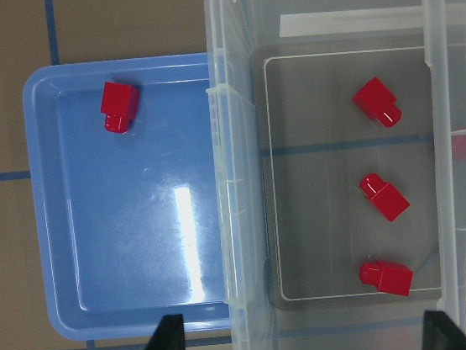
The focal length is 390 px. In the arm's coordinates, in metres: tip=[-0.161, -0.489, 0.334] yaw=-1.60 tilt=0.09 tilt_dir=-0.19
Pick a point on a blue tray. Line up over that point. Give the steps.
Blue tray: pixel (126, 202)
Where the gripper would land: (279, 220)
Error right in the image ≈ -0.194 m
Error up in the image ≈ 0.027 m
Image right, in the arm's axes = (cos(yaw), sin(yaw)) = (cos(-1.60), sin(-1.60)) = (-0.029, -1.000)
Image up, in the arm's axes = (-sin(yaw), cos(yaw)) = (1.000, -0.029)
Move = error right · image right + error up · image up = -0.194 · (-0.029, -1.000) + 0.027 · (1.000, -0.029) = (0.033, 0.193) m
New position = tip + move = (-0.161, -0.489) + (0.033, 0.193) = (-0.128, -0.296) m
Distance to move = √(0.033² + 0.193²) = 0.196 m
Lined up to begin with (within 0.02 m)? 0.196 ≥ 0.02, so no
